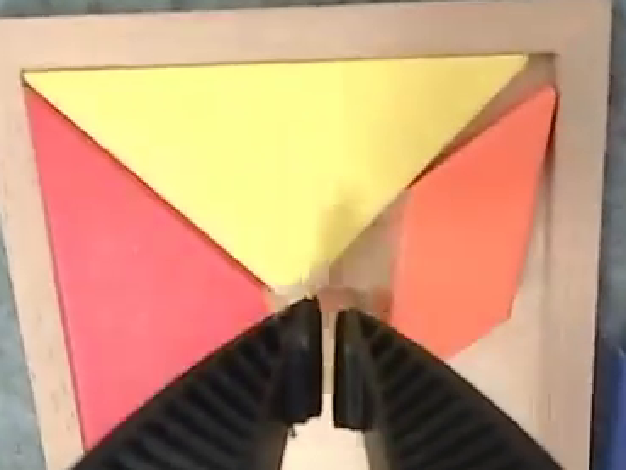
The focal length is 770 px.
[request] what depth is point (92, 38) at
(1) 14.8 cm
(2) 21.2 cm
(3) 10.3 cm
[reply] 1
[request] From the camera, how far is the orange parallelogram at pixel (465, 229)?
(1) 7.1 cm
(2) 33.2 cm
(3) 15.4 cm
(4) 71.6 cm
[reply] 3
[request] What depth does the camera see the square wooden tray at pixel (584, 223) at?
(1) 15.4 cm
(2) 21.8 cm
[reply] 1
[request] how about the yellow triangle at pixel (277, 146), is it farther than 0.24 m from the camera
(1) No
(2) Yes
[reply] 1
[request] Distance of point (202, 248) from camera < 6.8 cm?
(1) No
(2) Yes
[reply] 1
